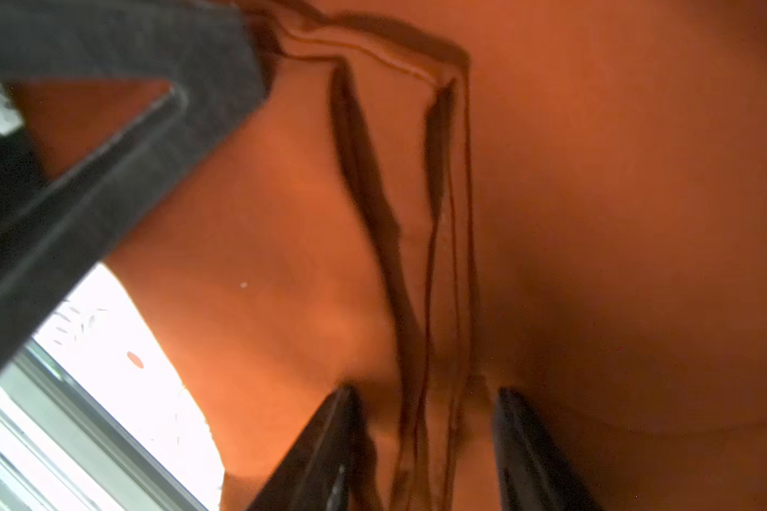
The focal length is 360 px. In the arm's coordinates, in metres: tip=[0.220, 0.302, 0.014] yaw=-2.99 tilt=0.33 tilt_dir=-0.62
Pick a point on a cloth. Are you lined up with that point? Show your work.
Cloth: at (591, 172)
Going straight down, the gripper lands at: (434, 414)
Gap right in the picture ≈ 0.034 m
Gap up in the picture ≈ 0.061 m
Picture right, in the arm's axes = (cos(yaw), sin(yaw)) = (cos(-2.99), sin(-2.99)) = (-0.989, -0.151)
Picture up, in the arm's axes = (-sin(yaw), cos(yaw)) = (0.151, -0.989)
Move = gap right × picture right + gap up × picture up = 0.034 × (-0.989, -0.151) + 0.061 × (0.151, -0.989) = (-0.024, -0.065) m
New position = tip + move = (0.220, 0.302) + (-0.024, -0.065) = (0.196, 0.237) m
Length of the move = √((-0.024)² + (-0.065)²) = 0.069 m
Lined up (within 0.02 m)? 0.069 ≥ 0.02, so no
